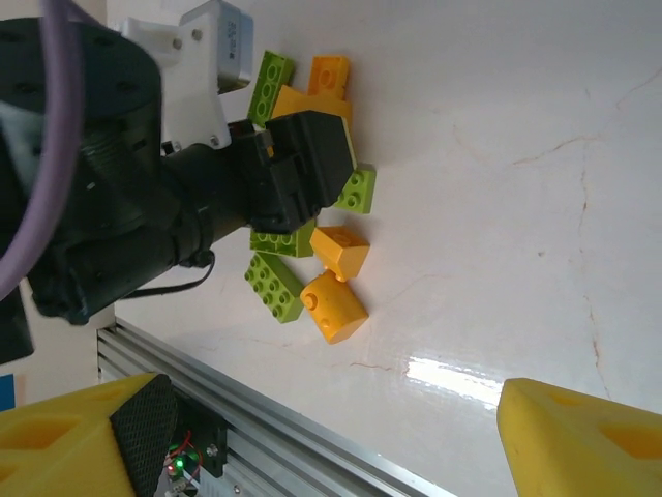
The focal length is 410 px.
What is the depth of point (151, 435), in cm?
8.4
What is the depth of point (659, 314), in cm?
19.1
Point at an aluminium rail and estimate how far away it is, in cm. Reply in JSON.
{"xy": [259, 425], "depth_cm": 42.0}
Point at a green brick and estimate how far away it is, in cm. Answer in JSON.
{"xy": [274, 287], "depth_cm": 35.3}
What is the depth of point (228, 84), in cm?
22.8
